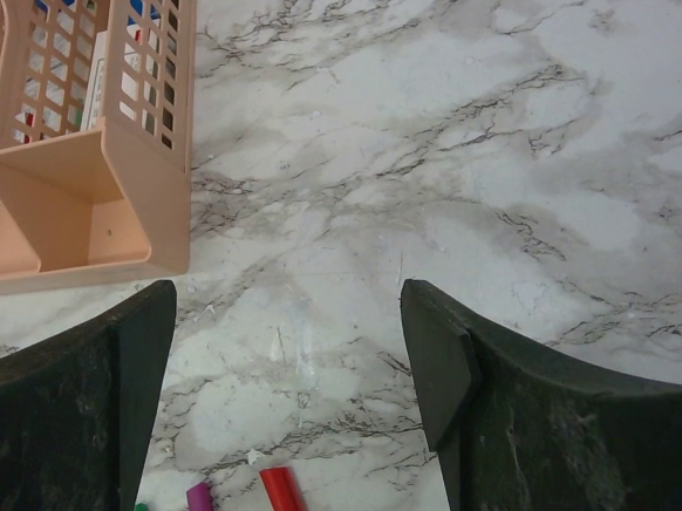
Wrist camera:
[request] Estimate depth: the red cap seen at (287, 488). (in m) Reply in plain English.
[reply] The range from the camera to the red cap seen at (287, 488) is 0.246 metres.
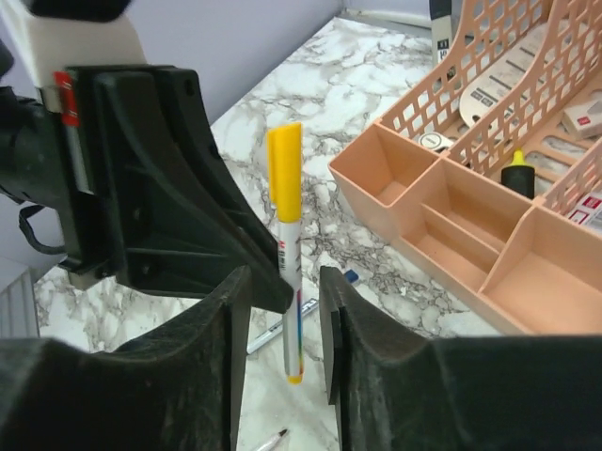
[request] Estimate depth: the peach organiser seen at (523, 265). (in m) Reply in plain English.
[reply] The range from the camera to the peach organiser is 0.287 metres.
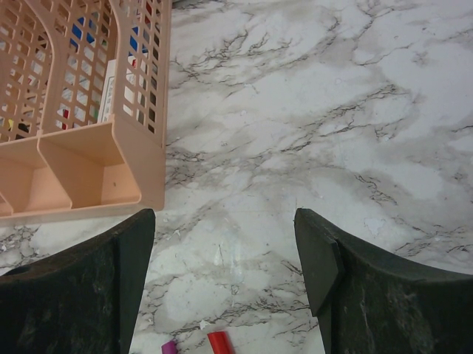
[request] Estimate depth: the red cap seen at (214, 335). (in m) Reply in plain English.
[reply] The range from the camera to the red cap seen at (214, 335) is 0.252 metres.
